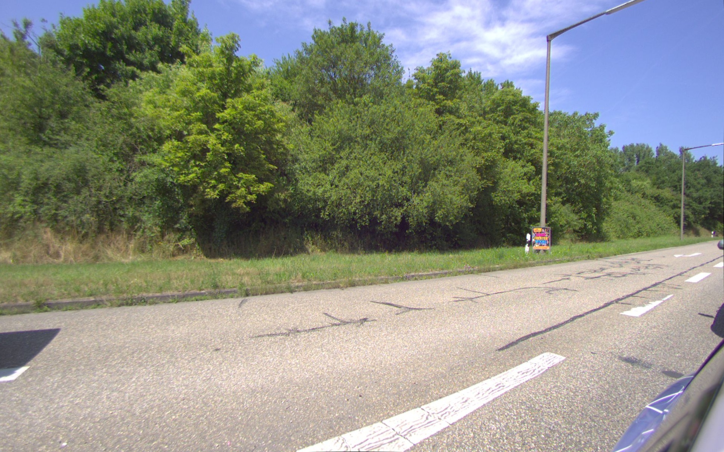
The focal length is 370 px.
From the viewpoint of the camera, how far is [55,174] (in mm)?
11658

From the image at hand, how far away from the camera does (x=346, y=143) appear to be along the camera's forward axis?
1688 centimetres

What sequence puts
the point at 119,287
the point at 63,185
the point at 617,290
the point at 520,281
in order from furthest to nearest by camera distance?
1. the point at 63,185
2. the point at 520,281
3. the point at 617,290
4. the point at 119,287

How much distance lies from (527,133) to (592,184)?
42.2ft

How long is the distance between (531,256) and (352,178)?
7301 mm

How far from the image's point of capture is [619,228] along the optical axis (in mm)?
38072

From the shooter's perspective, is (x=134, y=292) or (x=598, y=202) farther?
(x=598, y=202)

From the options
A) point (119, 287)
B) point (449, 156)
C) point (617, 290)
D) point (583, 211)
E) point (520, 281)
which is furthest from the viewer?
point (583, 211)

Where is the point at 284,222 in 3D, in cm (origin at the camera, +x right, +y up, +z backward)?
(-305, -2, -1577)

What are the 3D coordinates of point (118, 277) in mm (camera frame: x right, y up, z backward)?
(-4940, -1104, -7736)

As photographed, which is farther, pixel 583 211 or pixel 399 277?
pixel 583 211

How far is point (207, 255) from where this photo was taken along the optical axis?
13.1m

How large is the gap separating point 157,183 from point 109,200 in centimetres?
153

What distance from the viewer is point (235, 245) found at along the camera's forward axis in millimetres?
13805

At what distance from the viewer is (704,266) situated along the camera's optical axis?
44.7 feet

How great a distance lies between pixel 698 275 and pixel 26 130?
2279cm

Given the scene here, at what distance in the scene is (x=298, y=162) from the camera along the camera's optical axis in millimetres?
16343

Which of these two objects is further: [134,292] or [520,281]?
[520,281]

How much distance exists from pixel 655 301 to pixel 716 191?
215 feet

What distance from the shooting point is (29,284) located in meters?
6.46

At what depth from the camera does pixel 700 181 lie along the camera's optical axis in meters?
56.6

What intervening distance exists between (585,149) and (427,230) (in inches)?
864

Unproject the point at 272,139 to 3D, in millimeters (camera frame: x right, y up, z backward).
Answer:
(-3793, 3530, -16748)
